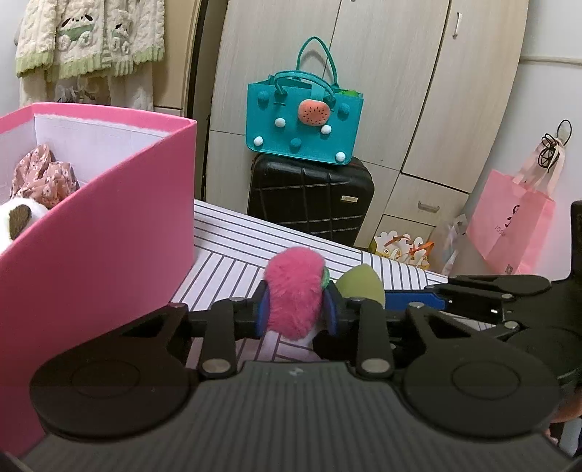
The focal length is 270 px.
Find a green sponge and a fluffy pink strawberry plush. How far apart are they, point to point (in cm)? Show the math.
Green sponge: at (363, 287), depth ≈ 15.2 cm
Fluffy pink strawberry plush: at (294, 290), depth ≈ 13.5 cm
Gap across the image ≈ 4.1 cm
Depth gap = 15.2 − 13.5 = 1.7 cm
Distance = √(gap across the image² + depth gap²) = √(4.1² + 1.7²) = 4.4 cm
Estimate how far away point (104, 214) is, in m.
0.083
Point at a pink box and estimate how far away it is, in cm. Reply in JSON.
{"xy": [108, 225], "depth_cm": 8.7}
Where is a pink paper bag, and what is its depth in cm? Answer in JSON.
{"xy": [509, 225], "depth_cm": 60.0}
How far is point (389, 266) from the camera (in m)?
0.247
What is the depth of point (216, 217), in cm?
25.0
